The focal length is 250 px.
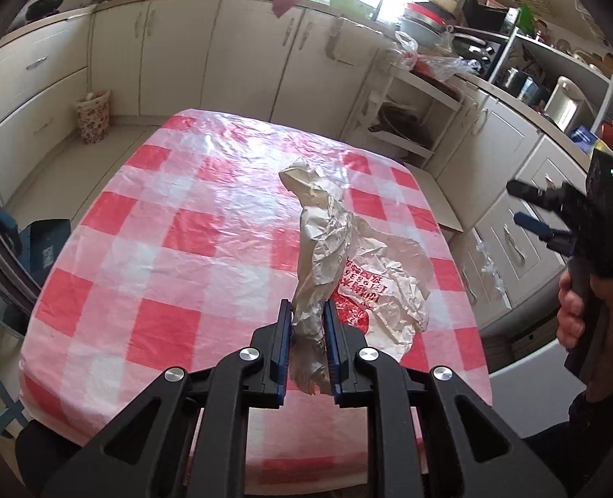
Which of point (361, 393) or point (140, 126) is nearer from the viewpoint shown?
point (361, 393)

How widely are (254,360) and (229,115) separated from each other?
460 millimetres

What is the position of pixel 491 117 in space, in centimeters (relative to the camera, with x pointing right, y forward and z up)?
(69.4, 62.3, 48.7)

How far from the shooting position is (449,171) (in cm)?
87.2

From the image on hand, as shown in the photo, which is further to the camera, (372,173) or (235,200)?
(372,173)

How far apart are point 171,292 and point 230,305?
0.172 feet

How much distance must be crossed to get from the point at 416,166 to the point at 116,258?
1.18 meters

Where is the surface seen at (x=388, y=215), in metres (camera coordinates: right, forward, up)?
(0.122, 0.351, 0.050)

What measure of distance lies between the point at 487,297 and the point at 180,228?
2.713 feet

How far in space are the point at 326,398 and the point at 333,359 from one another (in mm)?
121

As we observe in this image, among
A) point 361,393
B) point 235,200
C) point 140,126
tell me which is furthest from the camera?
point 140,126

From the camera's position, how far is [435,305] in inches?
10.44

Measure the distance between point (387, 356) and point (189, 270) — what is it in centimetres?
18.3

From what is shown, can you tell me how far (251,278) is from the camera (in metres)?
0.22

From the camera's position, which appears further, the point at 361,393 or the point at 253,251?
the point at 253,251

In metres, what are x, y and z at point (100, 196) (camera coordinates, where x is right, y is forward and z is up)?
(-0.240, 0.208, 0.060)

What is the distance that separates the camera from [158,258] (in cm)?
19.7

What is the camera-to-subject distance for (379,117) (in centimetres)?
90.6

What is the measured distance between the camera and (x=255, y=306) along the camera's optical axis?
203 millimetres

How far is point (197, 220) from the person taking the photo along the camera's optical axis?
23.9 centimetres

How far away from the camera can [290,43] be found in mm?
767

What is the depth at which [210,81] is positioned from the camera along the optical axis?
86.6 centimetres

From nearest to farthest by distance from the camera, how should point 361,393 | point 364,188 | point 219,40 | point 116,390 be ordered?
point 361,393 → point 116,390 → point 364,188 → point 219,40
